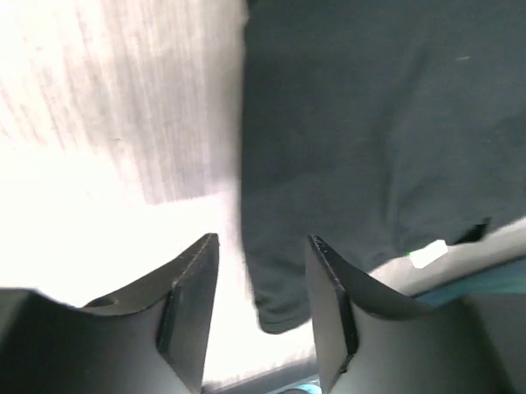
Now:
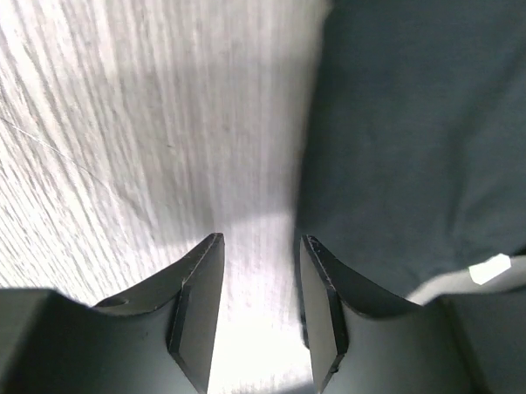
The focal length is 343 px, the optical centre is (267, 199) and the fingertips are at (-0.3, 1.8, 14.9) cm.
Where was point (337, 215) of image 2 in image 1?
[277, 203]
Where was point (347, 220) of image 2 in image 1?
[288, 208]
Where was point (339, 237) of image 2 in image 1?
[282, 223]
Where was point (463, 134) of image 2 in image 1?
[384, 129]
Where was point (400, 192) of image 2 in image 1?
[334, 182]
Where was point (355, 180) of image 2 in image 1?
[290, 171]
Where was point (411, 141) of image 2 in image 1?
[337, 136]
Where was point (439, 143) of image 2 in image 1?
[363, 137]
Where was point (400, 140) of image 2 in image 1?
[327, 135]
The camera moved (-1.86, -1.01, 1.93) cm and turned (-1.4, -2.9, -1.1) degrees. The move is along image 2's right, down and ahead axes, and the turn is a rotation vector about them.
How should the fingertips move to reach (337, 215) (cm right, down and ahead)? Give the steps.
Same point in image 1: (277, 203)
Lens distortion: small
Without the rotation = (277, 203) rotated by (1.4, 2.9, 1.1) degrees = (294, 195)
Disparity in x = 294 - 337 = -43 px
Pixels from centre = 294 - 267 = 27 px
Depth = (focal length * move right - pixels from centre * move ahead) / disparity = (343 * (-1.86) - 27 * 1.93) / (-43) = (-637.98 - 52.11) / (-43) = -690.09 / (-43) = 16.0 cm
Right of the camera = (x - centre x) * depth / focal length = (337 - 267) * 16.0 / 343 = 3.3 cm
Down from the camera = (y - centre y) * depth / focal length = (215 - 199) * 16.0 / 343 = 0.7 cm
Offset = (right, down, depth) - fingertips = (3.3, 0.7, 16.0) - (-0.3, 1.8, 14.9) = (3.6, -1.1, 1.1) cm
Would closing now pinch that exact spot? maybe
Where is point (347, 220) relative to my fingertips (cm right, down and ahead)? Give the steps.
Same point in image 1: (288, 208)
Lens distortion: small
Without the rotation = (288, 208) rotated by (1.4, 2.9, 1.1) degrees = (305, 200)
Disparity in x = 305 - 347 = -42 px
Pixels from centre = 305 - 267 = 38 px
Depth = (focal length * move right - pixels from centre * move ahead) / disparity = (343 * (-1.86) - 38 * 1.93) / (-42) = (-637.98 - 73.34) / (-42) = -711.32 / (-42) = 16.9 cm
Right of the camera = (x - centre x) * depth / focal length = (347 - 267) * 16.9 / 343 = 3.9 cm
Down from the camera = (y - centre y) * depth / focal length = (220 - 199) * 16.9 / 343 = 1.0 cm
Offset = (right, down, depth) - fingertips = (3.9, 1.0, 16.9) - (-0.3, 1.8, 14.9) = (4.2, -0.8, 2.0) cm
Would closing now pinch that exact spot? no
